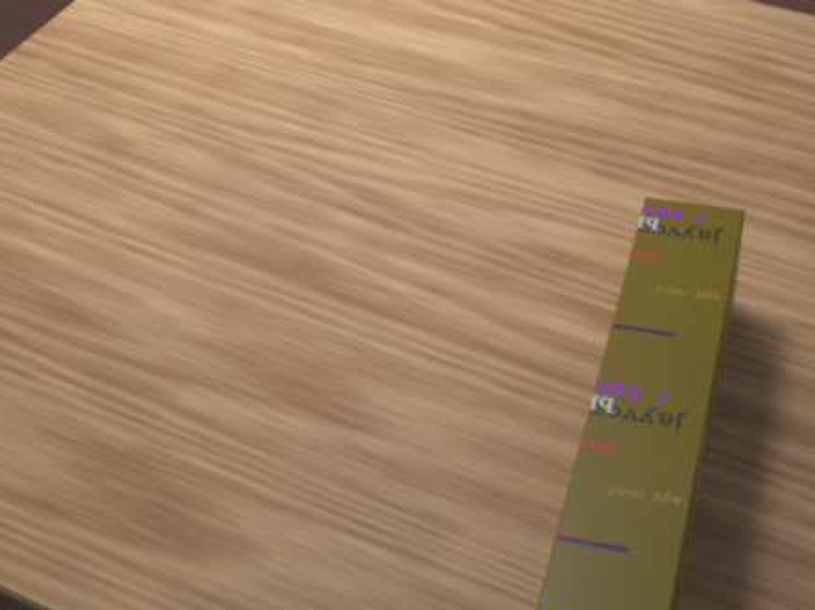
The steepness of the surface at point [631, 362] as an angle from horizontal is 0°.
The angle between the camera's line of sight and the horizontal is 46°.
